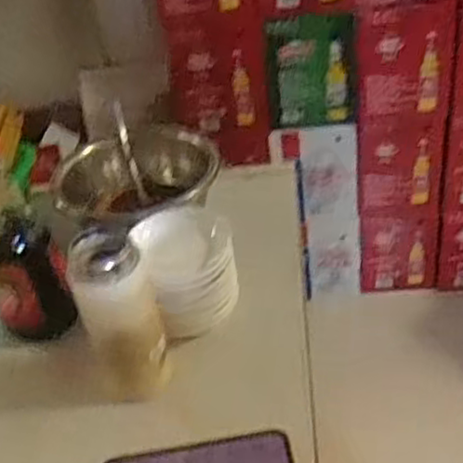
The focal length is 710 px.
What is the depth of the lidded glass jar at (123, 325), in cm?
57.7
